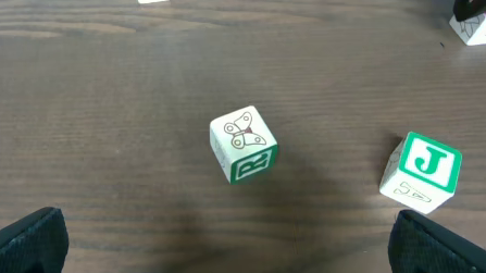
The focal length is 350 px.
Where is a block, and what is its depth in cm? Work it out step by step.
Location: (243, 141)
Edges: (230, 113), (256, 173)
Apparent size = sqrt((256 - 230)^2 + (173 - 113)^2) = 65 px
Actual size ≈ 3.9 cm
Depth = focal length * actual size / apparent size = 350 * 3.9 / 65 = 21.0 cm
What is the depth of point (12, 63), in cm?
27.6
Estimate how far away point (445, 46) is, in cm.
28.9
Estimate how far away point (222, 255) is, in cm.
19.2
